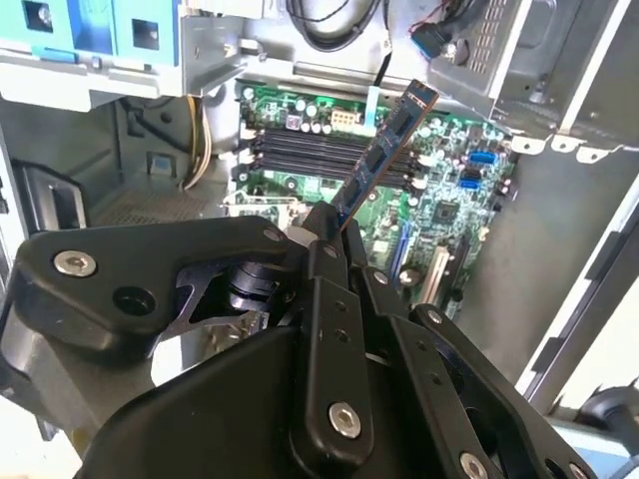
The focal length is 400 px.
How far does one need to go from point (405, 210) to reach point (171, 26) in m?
0.26

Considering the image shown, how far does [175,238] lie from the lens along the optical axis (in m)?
0.09

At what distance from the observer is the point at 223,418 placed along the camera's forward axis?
0.200 feet

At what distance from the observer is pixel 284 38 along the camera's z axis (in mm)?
313

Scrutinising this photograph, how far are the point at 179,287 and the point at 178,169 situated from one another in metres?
0.30

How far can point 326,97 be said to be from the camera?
32.2 centimetres

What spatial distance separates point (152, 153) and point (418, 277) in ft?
0.93

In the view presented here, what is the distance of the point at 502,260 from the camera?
0.36m

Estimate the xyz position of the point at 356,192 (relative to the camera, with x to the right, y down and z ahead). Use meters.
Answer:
(0.014, -0.017, 0.147)

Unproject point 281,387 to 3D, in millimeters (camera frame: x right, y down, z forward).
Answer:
(-7, 27, 72)

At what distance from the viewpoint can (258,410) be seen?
0.07m

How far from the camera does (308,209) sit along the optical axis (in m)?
0.37

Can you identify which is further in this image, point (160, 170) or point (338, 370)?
point (160, 170)

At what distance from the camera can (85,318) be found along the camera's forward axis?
62 mm

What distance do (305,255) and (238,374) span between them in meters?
0.06

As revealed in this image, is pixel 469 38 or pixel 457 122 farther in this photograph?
pixel 457 122

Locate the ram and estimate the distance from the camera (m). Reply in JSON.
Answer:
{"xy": [384, 150], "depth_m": 0.139}

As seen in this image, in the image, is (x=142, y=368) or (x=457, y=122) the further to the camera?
(x=457, y=122)
